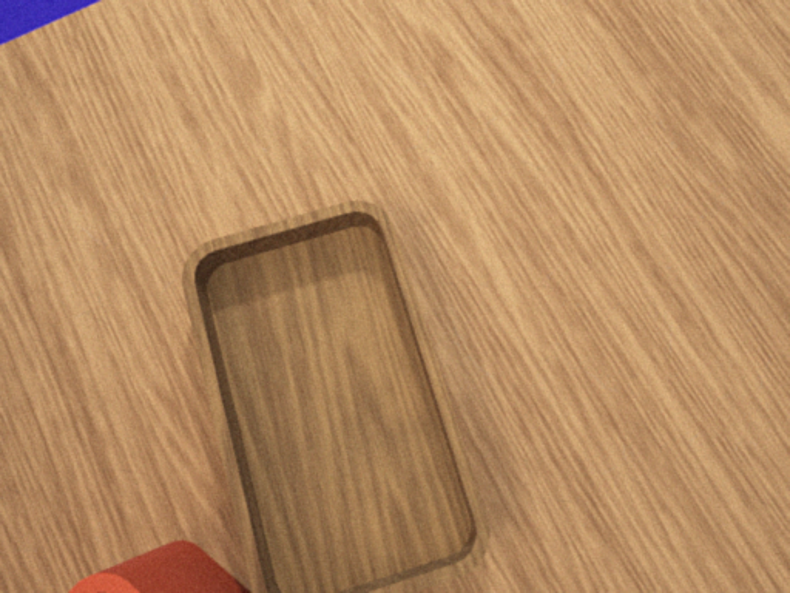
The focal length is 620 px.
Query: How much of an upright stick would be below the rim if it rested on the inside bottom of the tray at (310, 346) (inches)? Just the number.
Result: 1
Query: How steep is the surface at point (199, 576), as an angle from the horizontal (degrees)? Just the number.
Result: 90
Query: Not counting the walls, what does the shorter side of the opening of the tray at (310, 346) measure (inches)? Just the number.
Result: 4
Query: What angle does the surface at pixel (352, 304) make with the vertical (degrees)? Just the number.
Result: 90
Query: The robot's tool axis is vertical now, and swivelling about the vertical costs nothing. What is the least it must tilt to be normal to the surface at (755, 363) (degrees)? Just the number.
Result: 0
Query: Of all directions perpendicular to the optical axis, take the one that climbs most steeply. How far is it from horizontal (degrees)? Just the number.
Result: 14
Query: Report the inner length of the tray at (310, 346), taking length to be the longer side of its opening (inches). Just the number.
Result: 7
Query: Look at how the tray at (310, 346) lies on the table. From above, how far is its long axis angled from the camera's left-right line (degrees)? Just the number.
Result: 73
